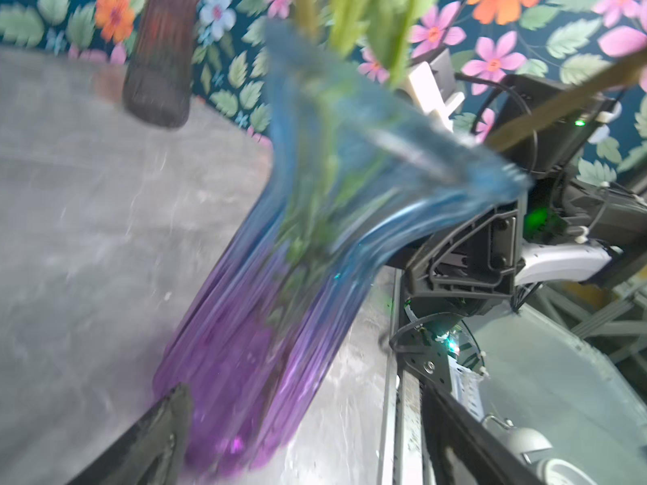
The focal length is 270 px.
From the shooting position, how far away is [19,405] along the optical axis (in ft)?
0.486

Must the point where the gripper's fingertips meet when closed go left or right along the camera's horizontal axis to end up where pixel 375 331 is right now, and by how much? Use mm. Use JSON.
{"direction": "right", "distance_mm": 72}

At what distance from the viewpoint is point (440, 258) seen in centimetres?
14.8

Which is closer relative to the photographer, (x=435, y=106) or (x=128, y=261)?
(x=435, y=106)

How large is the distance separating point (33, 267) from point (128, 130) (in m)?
0.279

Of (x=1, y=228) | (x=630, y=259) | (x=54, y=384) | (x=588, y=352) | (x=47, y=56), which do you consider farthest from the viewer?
(x=588, y=352)

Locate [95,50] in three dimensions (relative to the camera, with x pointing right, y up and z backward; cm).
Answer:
(-47.2, 37.3, -53.9)

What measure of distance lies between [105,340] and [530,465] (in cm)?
37.0

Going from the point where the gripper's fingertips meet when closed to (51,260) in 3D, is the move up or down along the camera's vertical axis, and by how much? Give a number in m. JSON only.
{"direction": "up", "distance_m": 0.038}

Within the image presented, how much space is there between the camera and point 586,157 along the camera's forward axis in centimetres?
54.4

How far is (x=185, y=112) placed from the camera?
48.3cm

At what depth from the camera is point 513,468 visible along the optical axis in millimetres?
60

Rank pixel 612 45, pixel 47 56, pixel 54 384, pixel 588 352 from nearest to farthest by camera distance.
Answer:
pixel 54 384, pixel 47 56, pixel 612 45, pixel 588 352

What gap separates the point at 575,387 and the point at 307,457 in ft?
1.848

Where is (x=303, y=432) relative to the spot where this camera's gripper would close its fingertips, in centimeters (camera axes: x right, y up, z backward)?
(-1.1, -9.3, -12.6)

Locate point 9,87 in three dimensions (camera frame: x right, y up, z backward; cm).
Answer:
(-41.8, 19.5, -34.0)

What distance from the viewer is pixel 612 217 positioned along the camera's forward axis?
25.0 cm

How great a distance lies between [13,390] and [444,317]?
412 millimetres

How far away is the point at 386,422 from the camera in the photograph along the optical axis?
0.872 feet

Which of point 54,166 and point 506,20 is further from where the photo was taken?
point 506,20

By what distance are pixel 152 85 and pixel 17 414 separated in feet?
1.482

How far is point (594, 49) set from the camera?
1.583 feet

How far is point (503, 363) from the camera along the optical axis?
1.471ft

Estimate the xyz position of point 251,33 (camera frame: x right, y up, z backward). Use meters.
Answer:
(-0.166, 0.445, -0.613)

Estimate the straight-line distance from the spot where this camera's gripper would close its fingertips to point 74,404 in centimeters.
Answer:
17.1

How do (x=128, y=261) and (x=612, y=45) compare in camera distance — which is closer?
(x=128, y=261)

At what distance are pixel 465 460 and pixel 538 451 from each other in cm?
27.2
